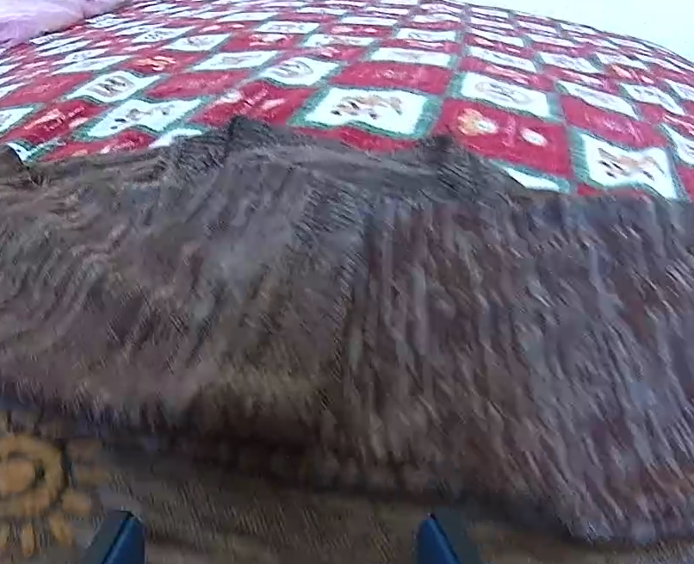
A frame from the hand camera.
Which is farther from the spot the photo was taken from, the surface at column 220, row 84 or the surface at column 150, row 300?
the surface at column 220, row 84

What's the straight distance from the surface at column 575, row 544 over to the surface at column 220, row 84?
47 centimetres

How long would a straight line from the surface at column 554, row 490 to the surface at column 176, row 10 be?
119 centimetres

Distance between the surface at column 558, row 367 and the surface at column 127, row 27 please
99 centimetres

Identify whichever of the surface at column 558, row 367 and the surface at column 575, row 544 lies farther from the camera.
the surface at column 558, row 367

Can you tell how far the surface at column 554, row 490 is from the camera?
13 centimetres

